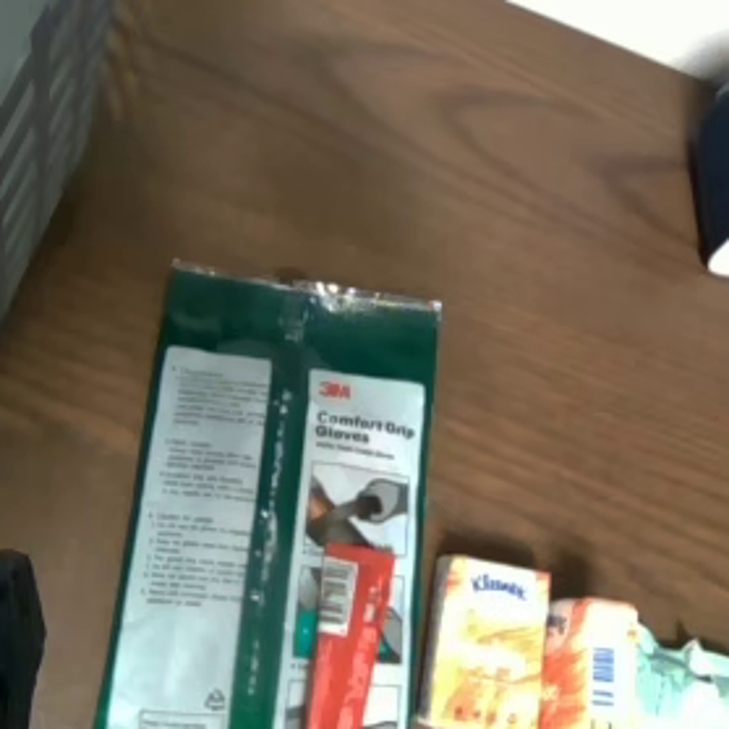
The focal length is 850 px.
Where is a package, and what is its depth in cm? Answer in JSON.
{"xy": [293, 372], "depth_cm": 42.2}
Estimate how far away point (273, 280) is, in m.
0.45
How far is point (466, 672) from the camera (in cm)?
37.4
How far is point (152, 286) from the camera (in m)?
0.42
